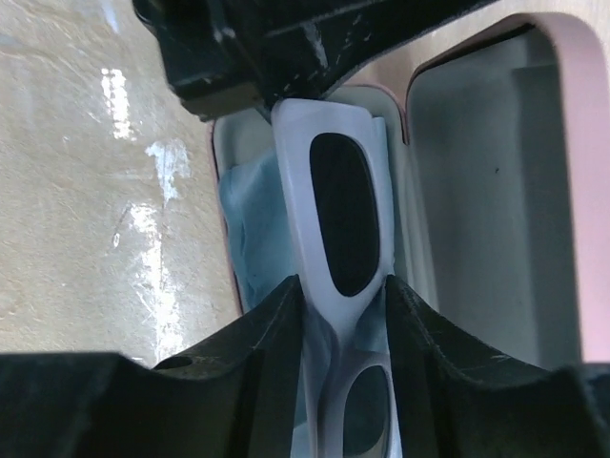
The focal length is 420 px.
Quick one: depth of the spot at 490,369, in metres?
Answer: roughly 0.066 m
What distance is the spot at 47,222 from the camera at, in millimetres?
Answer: roughly 151 mm
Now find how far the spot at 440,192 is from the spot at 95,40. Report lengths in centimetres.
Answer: roughly 12.8 cm
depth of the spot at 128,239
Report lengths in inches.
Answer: roughly 6.1 in
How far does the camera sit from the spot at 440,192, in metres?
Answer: roughly 0.140 m
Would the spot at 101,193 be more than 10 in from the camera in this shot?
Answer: no
